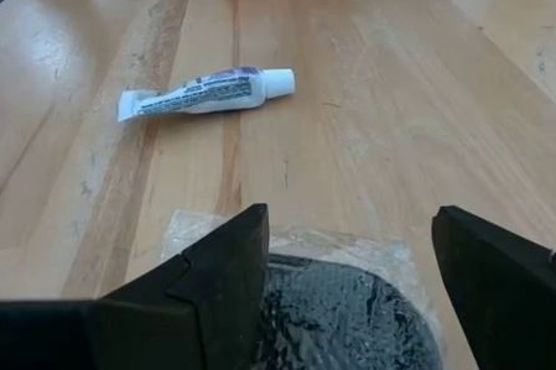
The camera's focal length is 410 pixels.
To reach the white-blue tube at pixel column 206, row 92, the hand has to go left.
Looking down the gripper's axis, the fingertips are behind the white-blue tube at pixel column 206, row 92 by five inches.
